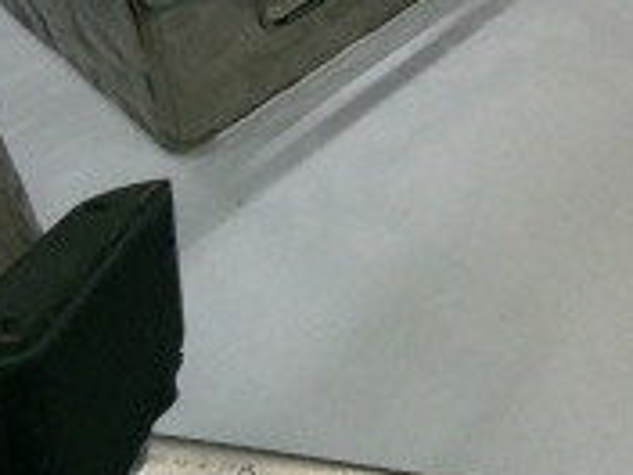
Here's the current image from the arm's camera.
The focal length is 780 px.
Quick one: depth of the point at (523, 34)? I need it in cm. 27.2 centimeters
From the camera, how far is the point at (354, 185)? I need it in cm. 23.4 centimeters
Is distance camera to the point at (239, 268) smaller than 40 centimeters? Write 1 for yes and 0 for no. 1
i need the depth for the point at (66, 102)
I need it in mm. 250 millimeters
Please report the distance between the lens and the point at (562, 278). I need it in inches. 8.5 inches
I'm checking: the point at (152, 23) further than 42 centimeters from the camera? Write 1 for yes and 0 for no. 0
